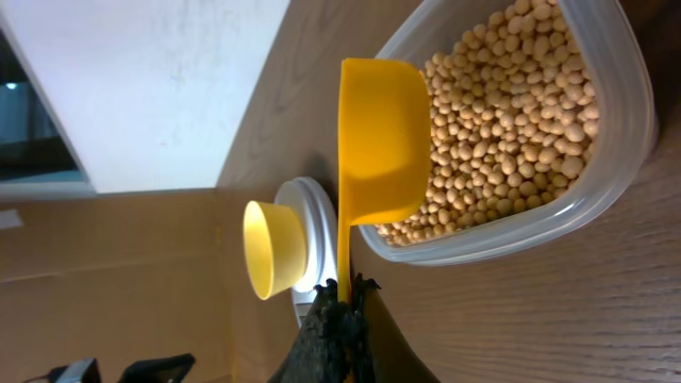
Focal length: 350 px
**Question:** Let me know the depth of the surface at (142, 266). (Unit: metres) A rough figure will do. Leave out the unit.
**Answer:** 1.04

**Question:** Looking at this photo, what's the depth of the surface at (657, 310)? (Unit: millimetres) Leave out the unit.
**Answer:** 151

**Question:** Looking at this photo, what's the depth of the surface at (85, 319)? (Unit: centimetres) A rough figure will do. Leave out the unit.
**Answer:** 94

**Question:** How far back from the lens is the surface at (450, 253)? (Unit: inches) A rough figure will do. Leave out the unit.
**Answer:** 6

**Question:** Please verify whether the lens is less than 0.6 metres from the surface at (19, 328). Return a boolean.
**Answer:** False

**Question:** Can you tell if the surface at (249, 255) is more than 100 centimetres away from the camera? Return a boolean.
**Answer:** False

